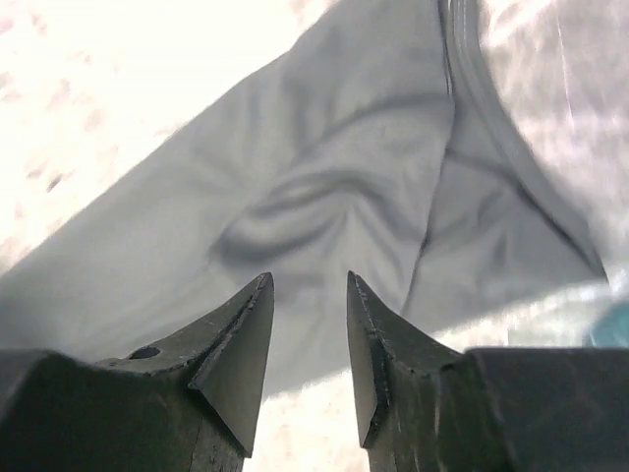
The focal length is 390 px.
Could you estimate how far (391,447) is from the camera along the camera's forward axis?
0.217ft

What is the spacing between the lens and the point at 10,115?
0.28 m

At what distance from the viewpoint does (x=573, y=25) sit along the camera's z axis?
0.656ft

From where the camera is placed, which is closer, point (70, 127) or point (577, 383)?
point (577, 383)

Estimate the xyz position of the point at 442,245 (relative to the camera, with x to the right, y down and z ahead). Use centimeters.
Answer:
(8.2, 0.8, 26.4)

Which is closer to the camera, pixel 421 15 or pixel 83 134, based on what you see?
pixel 421 15

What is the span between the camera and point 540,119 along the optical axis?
0.22 m

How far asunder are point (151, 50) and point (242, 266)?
160 mm

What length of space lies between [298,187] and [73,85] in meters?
0.17

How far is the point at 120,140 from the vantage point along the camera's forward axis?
0.27 metres

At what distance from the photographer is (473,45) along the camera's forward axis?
8.34 inches

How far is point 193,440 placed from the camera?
0.07 m

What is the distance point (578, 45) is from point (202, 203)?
250mm

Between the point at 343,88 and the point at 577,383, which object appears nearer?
the point at 577,383

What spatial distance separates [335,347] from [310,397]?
65mm

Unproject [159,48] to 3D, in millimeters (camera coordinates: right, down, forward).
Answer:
(-103, -118, 243)

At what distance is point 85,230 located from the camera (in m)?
0.31

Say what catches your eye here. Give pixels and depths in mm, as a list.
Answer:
- wrinkled cloth (324, 206): 267 mm
